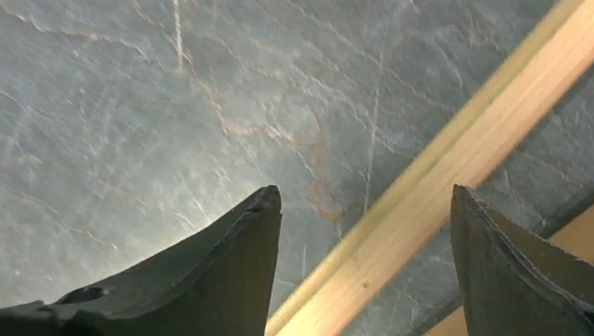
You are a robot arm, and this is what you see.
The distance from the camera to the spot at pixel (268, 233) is 0.135 meters.
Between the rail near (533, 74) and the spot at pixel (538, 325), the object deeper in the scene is the rail near (533, 74).
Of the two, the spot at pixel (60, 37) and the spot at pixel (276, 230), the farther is the spot at pixel (60, 37).
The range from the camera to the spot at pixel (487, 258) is 0.099 meters.
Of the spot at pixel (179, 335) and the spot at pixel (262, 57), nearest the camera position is the spot at pixel (179, 335).
